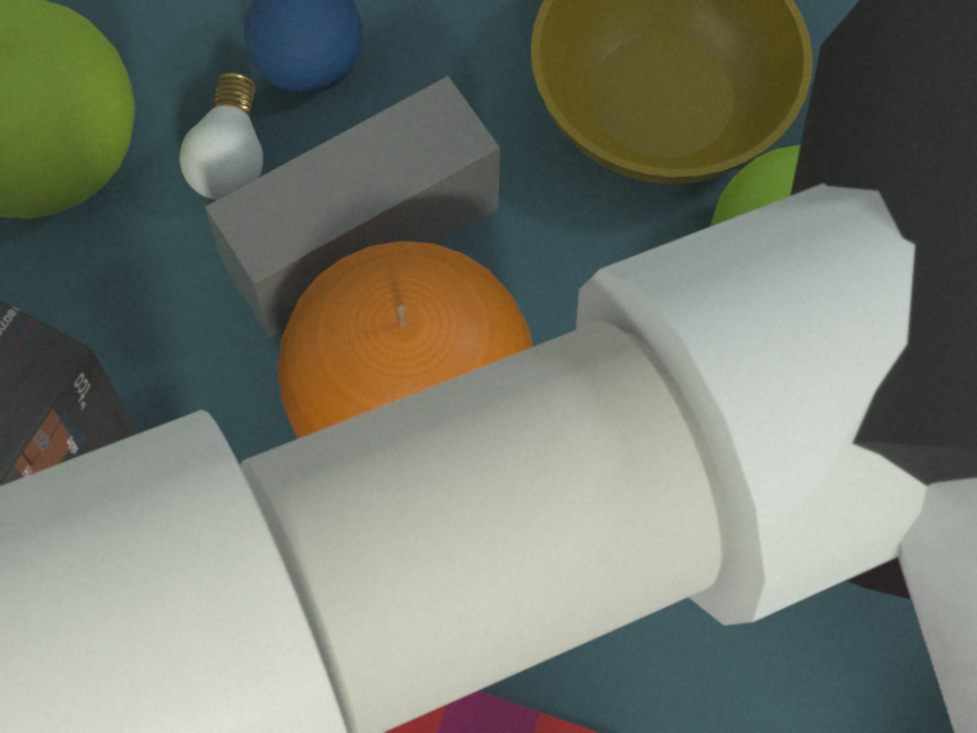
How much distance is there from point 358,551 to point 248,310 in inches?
13.75

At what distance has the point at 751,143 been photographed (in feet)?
1.93

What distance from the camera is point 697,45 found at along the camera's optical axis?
0.62 metres

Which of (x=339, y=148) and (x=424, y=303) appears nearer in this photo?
(x=424, y=303)

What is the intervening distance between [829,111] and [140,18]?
15.42 inches

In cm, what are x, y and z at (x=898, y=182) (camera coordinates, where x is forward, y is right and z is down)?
(26.8, 6.6, -3.0)

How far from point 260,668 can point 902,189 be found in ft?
0.42

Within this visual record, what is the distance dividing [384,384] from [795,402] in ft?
0.84

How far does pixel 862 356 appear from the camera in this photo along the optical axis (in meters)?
0.25

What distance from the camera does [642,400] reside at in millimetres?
254

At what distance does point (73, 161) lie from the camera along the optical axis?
1.801 feet

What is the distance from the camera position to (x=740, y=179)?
0.55 metres

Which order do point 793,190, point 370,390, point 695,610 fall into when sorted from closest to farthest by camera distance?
1. point 793,190
2. point 370,390
3. point 695,610

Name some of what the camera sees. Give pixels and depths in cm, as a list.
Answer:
- bowl (672,81): 61.2 cm
- ball (303,42): 57.8 cm

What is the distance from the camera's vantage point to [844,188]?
27.8cm

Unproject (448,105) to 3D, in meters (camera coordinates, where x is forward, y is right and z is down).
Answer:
(0.560, -0.013, -0.088)

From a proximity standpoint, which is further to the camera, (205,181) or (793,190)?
(205,181)

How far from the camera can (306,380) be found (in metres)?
0.50
